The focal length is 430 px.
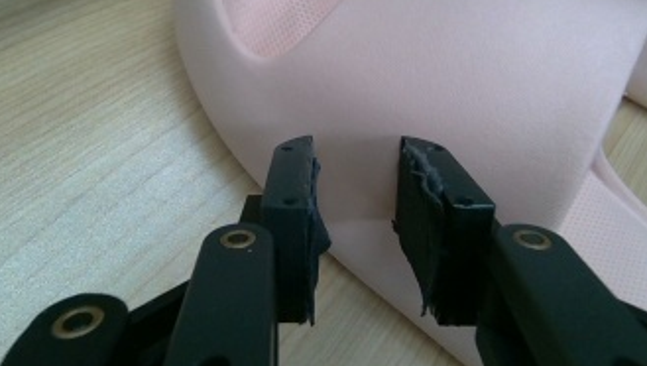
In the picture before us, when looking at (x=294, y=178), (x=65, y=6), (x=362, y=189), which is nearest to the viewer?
(x=294, y=178)

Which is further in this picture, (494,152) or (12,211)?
(12,211)

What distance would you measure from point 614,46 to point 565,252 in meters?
0.046

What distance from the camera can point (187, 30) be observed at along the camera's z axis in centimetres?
13.5

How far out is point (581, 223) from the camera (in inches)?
7.03

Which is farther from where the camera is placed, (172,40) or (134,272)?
(172,40)

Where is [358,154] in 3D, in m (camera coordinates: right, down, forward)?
(0.009, -0.007, 0.106)

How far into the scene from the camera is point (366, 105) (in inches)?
3.93

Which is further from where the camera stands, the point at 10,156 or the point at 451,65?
the point at 10,156

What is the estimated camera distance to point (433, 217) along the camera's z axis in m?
0.079

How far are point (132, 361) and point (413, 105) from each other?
0.240 ft

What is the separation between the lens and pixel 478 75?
91 millimetres

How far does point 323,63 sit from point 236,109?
33mm

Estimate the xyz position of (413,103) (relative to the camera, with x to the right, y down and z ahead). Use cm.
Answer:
(2.0, -1.8, 9.6)

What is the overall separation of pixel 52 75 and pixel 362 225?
0.108 m

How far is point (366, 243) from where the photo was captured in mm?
125

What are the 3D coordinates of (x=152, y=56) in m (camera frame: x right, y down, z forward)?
(-0.059, -0.044, 0.145)

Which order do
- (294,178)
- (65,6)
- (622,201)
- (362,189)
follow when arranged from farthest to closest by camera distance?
(622,201) → (65,6) → (362,189) → (294,178)

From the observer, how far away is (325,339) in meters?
0.136

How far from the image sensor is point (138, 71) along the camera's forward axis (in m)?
0.142

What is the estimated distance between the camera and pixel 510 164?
0.300 ft

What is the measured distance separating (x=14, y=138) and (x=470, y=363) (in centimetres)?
15.6

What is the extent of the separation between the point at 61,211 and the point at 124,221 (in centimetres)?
1.7
